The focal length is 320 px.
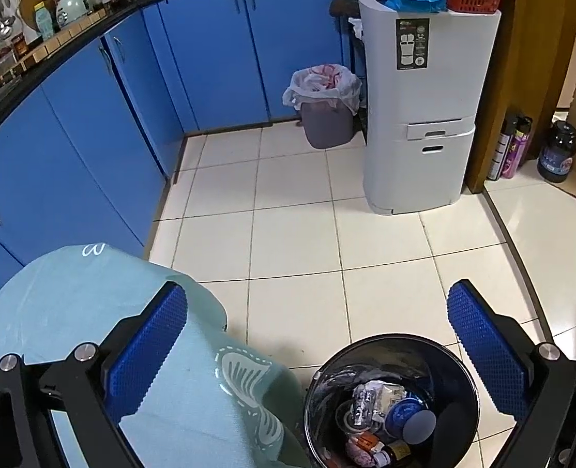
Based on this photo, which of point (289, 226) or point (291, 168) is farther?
point (291, 168)

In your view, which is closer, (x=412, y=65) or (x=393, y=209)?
(x=412, y=65)

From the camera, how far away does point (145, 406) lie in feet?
0.81

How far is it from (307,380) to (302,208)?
612 millimetres

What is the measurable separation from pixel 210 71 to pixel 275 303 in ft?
3.38

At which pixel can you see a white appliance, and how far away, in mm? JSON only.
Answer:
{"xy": [426, 100], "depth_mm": 718}

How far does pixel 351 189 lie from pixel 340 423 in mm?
859

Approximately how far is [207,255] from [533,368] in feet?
3.58

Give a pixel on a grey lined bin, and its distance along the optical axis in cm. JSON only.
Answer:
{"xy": [326, 105], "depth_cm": 116.5}

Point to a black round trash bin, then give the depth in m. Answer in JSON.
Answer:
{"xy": [344, 363], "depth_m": 0.421}

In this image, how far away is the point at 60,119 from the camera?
26.06 inches

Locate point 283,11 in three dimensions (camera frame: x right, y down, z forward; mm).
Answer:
(-39, -880, 1046)

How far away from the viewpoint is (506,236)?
0.90 metres

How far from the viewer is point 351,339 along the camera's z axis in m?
0.84

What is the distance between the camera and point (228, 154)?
143.4 cm

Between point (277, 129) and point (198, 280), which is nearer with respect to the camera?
point (198, 280)

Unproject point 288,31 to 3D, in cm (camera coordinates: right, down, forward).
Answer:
(-1.5, -82.5, 112.2)

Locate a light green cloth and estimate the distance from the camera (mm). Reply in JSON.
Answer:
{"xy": [75, 322], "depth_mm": 315}

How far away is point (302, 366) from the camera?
2.686 ft

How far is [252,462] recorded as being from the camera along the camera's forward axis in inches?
8.26

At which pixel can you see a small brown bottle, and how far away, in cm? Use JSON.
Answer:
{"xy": [393, 454], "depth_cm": 43.4}

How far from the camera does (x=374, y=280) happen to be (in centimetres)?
93.8

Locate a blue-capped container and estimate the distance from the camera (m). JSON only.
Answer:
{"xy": [398, 414], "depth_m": 0.459}
